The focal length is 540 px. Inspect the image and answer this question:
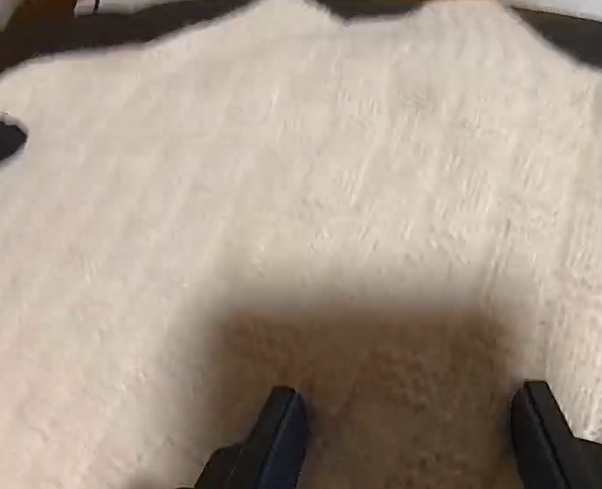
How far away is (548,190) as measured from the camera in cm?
13.2

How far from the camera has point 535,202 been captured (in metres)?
0.13

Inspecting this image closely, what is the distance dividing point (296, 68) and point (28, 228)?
0.411 ft

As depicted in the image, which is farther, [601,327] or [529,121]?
[529,121]

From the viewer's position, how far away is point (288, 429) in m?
0.10

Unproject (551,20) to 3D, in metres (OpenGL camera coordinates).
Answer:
(0.111, 0.106, -0.210)

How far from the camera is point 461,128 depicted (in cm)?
15.3

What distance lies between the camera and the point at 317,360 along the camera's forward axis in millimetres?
129

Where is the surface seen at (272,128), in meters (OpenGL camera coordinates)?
(-0.011, 0.040, -0.180)

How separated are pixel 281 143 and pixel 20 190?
130 millimetres

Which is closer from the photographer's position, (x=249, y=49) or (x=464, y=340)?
(x=464, y=340)

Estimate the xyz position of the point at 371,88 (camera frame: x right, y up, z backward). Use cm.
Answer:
(2.2, 5.3, -17.3)

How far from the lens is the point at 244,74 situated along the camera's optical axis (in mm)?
202

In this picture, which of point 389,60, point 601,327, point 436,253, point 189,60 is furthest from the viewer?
point 189,60

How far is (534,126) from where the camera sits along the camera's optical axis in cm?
14.4

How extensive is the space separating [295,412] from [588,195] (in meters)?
0.09

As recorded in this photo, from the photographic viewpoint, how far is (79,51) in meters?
0.34

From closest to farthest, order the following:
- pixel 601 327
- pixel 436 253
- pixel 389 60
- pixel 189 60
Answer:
pixel 601 327
pixel 436 253
pixel 389 60
pixel 189 60

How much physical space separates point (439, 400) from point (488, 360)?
15 millimetres

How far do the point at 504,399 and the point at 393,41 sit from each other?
13.4 cm

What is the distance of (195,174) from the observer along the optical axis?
182 mm

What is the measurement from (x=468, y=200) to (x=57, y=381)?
134mm

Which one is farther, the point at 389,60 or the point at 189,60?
the point at 189,60
